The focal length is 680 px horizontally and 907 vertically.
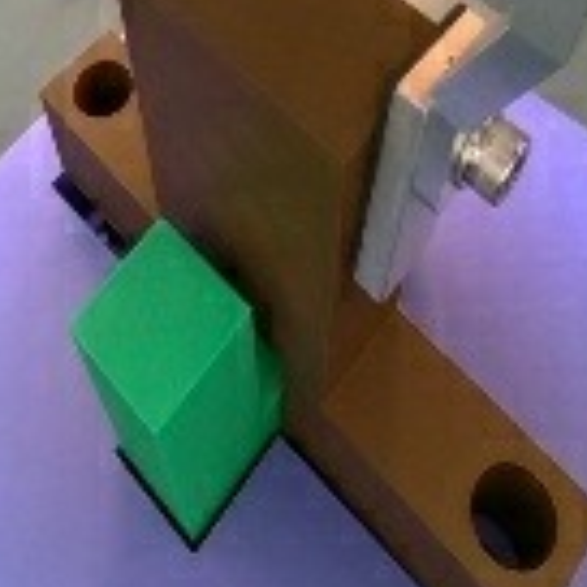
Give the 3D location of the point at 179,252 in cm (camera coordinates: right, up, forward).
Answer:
(-2.7, 0.7, 15.8)

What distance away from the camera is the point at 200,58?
13.3cm

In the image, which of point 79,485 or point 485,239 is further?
point 485,239

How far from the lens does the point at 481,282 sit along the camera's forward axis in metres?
0.217

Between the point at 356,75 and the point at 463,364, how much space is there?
0.101m

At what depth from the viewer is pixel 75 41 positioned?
339 mm

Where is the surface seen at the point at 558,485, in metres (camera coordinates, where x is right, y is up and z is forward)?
(0.065, -0.035, 0.174)

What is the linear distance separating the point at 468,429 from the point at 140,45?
0.357ft

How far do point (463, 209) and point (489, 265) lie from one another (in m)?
0.017

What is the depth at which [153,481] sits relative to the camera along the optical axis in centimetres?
18.1

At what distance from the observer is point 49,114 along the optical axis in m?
0.228

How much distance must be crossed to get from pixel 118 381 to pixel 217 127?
0.047m

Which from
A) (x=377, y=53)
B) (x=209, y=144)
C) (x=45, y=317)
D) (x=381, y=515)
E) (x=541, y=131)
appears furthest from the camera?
(x=541, y=131)

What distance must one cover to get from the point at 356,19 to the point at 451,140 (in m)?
0.032

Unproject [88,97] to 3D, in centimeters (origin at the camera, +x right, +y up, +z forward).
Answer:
(-7.3, 5.2, 23.3)

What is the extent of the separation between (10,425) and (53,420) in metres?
0.013

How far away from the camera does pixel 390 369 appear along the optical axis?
18.6 cm

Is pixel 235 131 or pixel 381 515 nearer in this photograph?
pixel 235 131

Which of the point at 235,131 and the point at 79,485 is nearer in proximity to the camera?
the point at 235,131

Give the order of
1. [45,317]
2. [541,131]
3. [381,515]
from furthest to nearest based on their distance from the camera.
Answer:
[541,131], [45,317], [381,515]

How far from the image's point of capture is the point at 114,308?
0.151 meters

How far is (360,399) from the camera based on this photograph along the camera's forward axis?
7.17 inches

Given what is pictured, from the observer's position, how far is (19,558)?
0.599 ft
